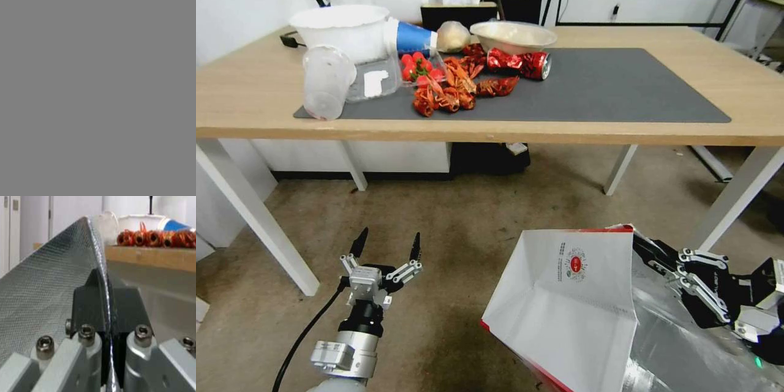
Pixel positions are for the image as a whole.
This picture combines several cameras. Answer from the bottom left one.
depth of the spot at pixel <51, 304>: 17.0 cm
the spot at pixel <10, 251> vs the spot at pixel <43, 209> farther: the spot at pixel <43, 209>
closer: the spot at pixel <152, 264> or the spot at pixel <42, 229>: the spot at pixel <152, 264>
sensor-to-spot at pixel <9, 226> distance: 109.0 cm
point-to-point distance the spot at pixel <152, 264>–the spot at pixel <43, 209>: 121.2 cm
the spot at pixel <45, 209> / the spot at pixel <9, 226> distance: 36.1 cm
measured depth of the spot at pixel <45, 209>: 139.3 cm
